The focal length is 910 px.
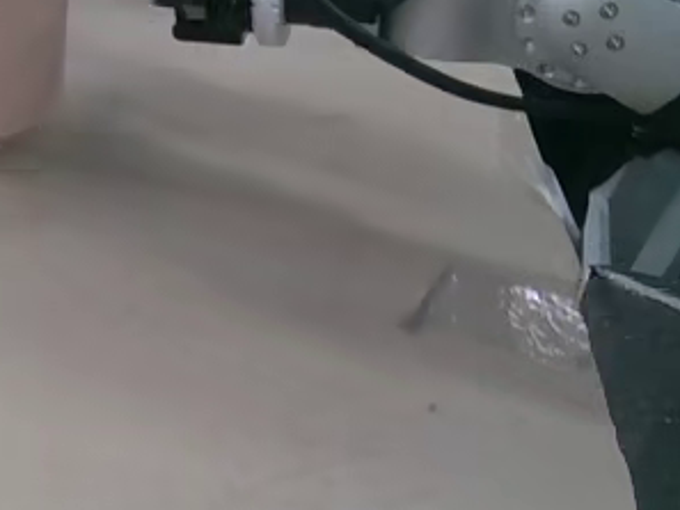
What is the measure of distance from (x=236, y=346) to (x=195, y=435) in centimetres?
4.1

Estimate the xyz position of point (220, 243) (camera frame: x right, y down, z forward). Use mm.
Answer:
(-43, -4, 320)

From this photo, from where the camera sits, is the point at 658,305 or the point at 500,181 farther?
the point at 500,181

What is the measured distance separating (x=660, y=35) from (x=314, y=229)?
13.2 cm

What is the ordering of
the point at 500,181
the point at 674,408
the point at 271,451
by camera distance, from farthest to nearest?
the point at 500,181 → the point at 271,451 → the point at 674,408

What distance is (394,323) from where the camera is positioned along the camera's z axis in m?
0.314

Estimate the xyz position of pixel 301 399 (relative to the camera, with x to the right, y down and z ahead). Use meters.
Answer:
(-0.012, 0.043, 0.270)

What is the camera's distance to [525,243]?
0.387m

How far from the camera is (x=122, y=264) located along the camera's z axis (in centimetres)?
29.3

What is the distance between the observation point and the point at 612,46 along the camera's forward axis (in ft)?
0.989

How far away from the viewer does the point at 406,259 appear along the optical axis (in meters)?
0.350

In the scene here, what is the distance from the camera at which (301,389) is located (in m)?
0.272

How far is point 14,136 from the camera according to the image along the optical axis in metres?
0.336

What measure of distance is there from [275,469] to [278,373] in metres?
0.037

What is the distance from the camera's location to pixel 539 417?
0.299 metres

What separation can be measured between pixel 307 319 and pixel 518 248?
118 mm

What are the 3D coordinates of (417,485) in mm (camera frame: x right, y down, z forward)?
(21, 64, 258)

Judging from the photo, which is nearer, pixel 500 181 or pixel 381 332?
pixel 381 332

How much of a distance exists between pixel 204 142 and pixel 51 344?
0.478ft

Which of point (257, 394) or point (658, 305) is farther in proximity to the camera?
point (257, 394)

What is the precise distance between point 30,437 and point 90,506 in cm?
2.5

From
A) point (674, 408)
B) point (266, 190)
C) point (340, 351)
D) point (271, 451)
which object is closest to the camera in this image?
point (674, 408)

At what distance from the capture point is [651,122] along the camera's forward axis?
322mm
